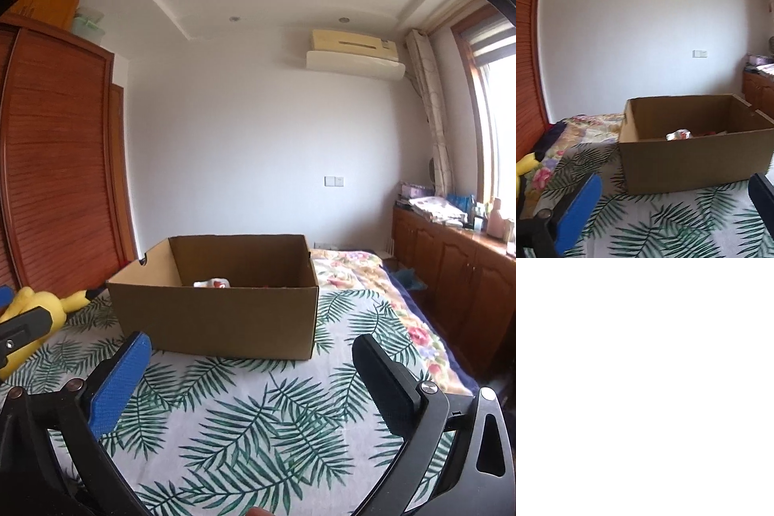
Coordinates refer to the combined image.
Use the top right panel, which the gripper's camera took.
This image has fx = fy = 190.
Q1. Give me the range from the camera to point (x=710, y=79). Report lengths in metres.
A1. Maybe 2.015 metres.

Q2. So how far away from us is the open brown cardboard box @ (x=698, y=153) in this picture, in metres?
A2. Roughly 0.291 metres.

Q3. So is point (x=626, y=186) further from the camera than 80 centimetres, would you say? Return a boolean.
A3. False

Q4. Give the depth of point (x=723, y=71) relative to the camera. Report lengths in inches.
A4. 77.5 inches, roughly.

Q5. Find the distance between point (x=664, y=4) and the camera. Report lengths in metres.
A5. Estimated at 1.647 metres.

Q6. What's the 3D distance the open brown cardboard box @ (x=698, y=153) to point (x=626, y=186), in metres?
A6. Close to 0.142 metres.

